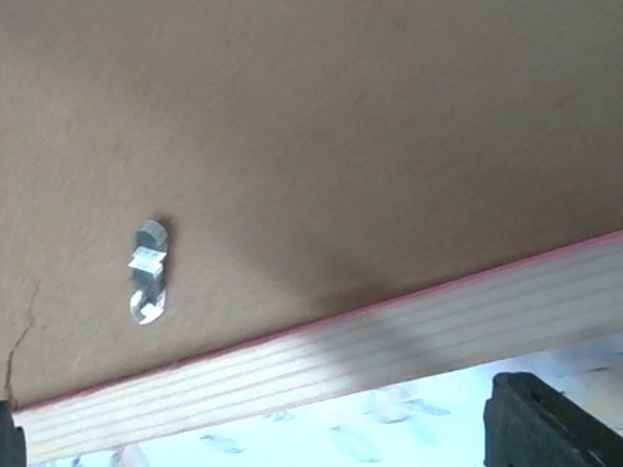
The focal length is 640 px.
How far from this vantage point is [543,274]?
0.123 m

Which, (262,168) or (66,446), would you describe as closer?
(262,168)

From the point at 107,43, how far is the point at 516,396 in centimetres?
12.1

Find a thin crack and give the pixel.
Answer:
(9, 371)

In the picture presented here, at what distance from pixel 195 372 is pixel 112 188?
0.165ft

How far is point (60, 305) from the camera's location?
168 millimetres

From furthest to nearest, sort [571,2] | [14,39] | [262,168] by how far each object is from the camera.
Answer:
1. [14,39]
2. [262,168]
3. [571,2]

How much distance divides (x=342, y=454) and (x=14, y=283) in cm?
10.2

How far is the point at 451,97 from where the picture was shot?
0.125 m

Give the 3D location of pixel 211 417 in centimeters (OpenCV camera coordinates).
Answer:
(-2.5, 4.4, 15.4)

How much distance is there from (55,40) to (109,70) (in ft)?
0.065

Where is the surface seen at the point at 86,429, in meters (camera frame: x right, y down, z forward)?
(-0.062, 0.054, 0.169)

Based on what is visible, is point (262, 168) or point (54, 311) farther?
point (54, 311)

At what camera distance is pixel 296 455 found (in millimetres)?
149

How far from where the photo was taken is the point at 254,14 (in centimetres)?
13.8

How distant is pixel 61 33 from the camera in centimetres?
15.6

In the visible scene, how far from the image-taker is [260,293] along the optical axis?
0.145 meters

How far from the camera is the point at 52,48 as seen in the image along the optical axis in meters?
0.158
